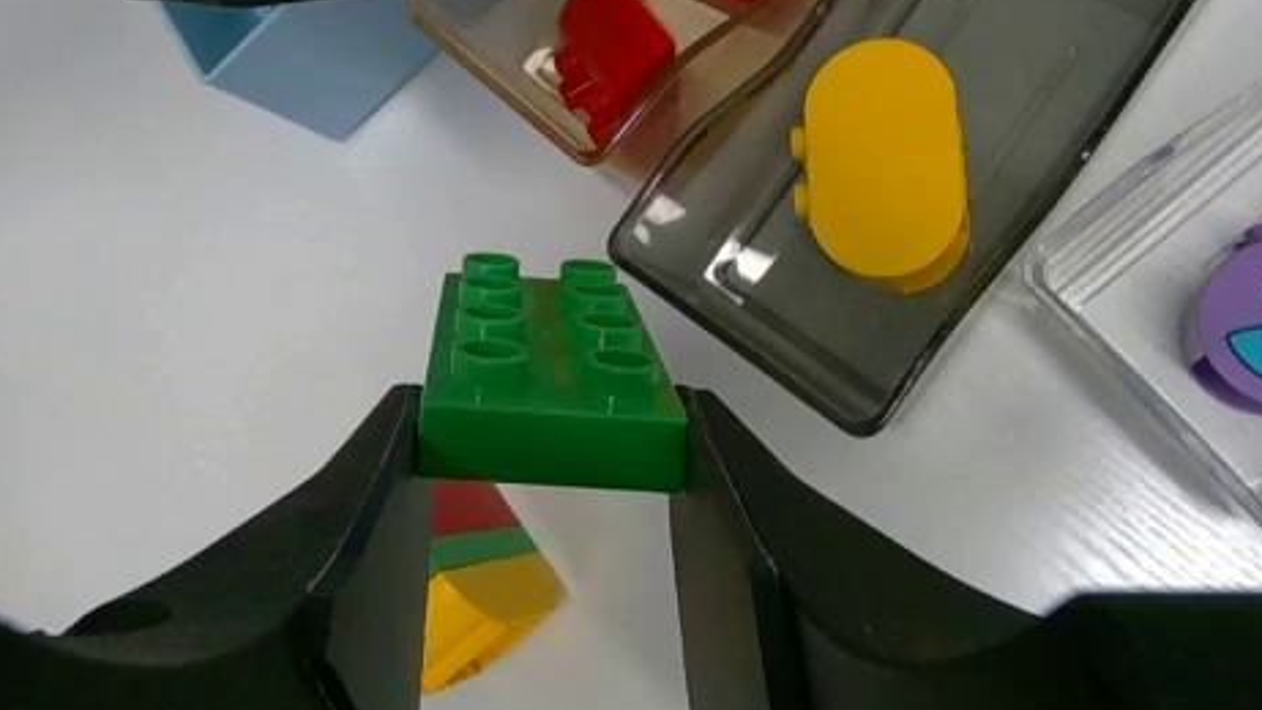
Q1. Does the yellow lego at (878, 148) have a width larger than 9cm? True or false?
A1. false

Q2. Which horizontal direction does the yellow lego at (878, 148) take toward the green brick at (490, 544) in this image, right or left?
A2. left

Q3. The light blue bin at (320, 64) needs to end up where the green lego at (550, 391) is; how far left/right, up/down and forward/back should it go by the camera's axes? (in cm) A rough figure will do. Use signs: + is right and down and forward.
A3. (8, 8, -21)

Q4. For moving the green brick at (490, 544) to the light blue bin at (320, 64), state the direction in the image: up or down.
A4. up

Q5. The green lego at (550, 391) is the goal: which vertical direction on screen gets the yellow lego at (878, 148) there?
A5. down

Q6. Suppose the green lego at (550, 391) doesn't move. Would the green brick at (490, 544) have to travel farther from the camera or closer to the camera to reach it?
A6. closer

Q7. Which is it for the yellow lego at (878, 148) to reach the green lego at (550, 391): farther from the camera, or closer to it?
A7. closer

